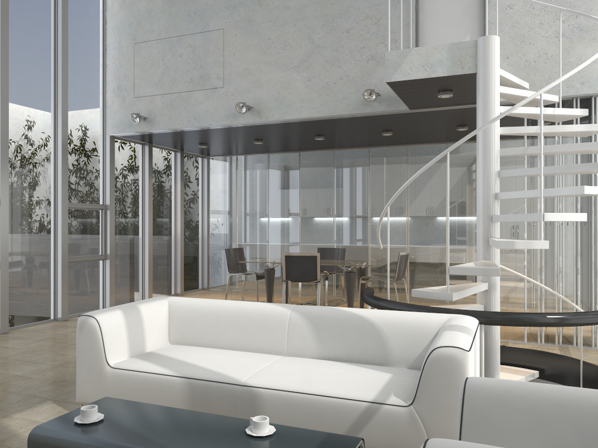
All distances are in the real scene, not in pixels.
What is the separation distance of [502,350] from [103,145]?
6256 mm

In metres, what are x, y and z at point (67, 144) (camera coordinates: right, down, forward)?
(-3.20, -1.10, 7.15)

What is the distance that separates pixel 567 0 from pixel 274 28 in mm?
3465

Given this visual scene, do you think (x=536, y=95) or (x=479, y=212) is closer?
(x=536, y=95)

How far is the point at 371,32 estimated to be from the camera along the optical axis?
20.9 feet

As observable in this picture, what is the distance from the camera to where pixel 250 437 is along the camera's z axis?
2250mm

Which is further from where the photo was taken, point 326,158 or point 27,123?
point 326,158

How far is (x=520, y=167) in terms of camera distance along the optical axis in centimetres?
825

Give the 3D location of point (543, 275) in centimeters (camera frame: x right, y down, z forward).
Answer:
(269, 57, 568)

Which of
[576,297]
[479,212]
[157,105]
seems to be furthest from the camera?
[157,105]

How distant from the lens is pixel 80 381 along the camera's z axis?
3.54 metres

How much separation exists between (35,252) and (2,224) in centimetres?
69

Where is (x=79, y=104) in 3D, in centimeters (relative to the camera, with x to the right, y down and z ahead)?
(-318, -174, 750)

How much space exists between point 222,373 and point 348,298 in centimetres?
447

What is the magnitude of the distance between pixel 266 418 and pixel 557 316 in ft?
7.61

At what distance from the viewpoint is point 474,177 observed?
853 cm

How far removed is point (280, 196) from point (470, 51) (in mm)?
5565

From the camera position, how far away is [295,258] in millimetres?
7307

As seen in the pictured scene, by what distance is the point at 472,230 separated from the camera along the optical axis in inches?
336

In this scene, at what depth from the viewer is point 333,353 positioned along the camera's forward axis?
11.7 ft

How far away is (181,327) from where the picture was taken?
13.3 feet

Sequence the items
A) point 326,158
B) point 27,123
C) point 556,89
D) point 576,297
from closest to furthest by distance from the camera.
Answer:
point 556,89 → point 576,297 → point 27,123 → point 326,158

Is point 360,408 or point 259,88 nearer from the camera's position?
point 360,408
